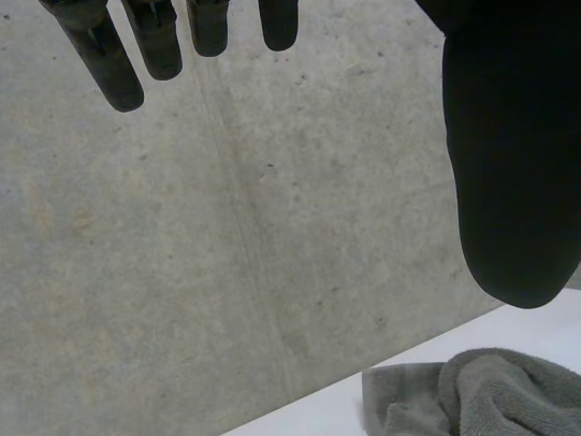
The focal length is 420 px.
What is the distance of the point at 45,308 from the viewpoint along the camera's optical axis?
648 mm

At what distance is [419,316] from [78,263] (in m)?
0.643

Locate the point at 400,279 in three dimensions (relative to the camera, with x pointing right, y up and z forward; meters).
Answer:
(0.222, -0.125, 0.852)

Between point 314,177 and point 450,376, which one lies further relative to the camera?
point 314,177

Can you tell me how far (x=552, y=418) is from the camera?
38.2 cm

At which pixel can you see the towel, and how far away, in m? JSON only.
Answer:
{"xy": [509, 412], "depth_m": 0.395}

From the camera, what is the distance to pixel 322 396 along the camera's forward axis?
2.491ft

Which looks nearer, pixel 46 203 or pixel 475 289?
pixel 46 203

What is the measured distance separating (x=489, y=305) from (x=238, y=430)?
58.8 cm

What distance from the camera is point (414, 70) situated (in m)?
0.880

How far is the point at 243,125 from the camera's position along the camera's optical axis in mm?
757

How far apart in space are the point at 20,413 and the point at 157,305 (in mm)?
244

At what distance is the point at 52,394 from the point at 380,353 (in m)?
0.572

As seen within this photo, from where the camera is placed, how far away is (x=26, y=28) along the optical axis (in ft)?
2.124

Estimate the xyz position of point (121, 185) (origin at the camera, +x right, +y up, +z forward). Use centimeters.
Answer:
(-27.4, 5.4, 68.7)

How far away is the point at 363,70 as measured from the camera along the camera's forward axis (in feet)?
2.761

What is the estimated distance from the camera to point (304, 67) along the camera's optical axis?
2.623ft
